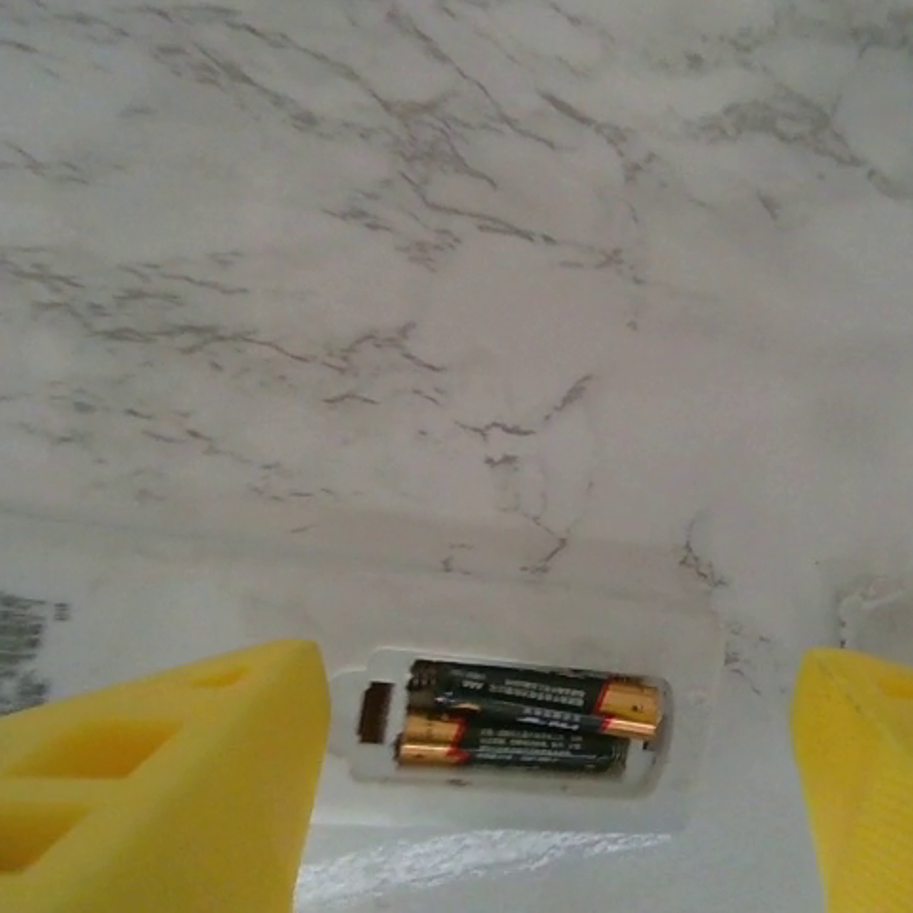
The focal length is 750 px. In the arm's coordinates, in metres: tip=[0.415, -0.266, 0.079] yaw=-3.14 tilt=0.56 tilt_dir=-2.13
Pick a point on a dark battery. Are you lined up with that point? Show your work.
Dark battery: at (432, 740)
Where the gripper would land: (480, 593)
Gap right in the image ≈ -0.010 m
Gap up in the image ≈ -0.026 m
Image right, in the arm's axes = (cos(yaw), sin(yaw)) = (cos(-3.14), sin(-3.14)) = (-1.000, -0.002)
Image up, in the arm's axes = (-sin(yaw), cos(yaw)) = (0.002, -1.000)
Move = gap right × image right + gap up × image up = -0.010 × (-1.000, -0.002) + (-0.026) × (0.002, -1.000) = (0.010, 0.026) m
Target = tip + move = (0.415, -0.266) + (0.010, 0.026) = (0.425, -0.240) m
Distance to move = √(0.010² + 0.026²) = 0.028 m
Lined up (within 0.02 m)? 0.028 ≥ 0.02, so no
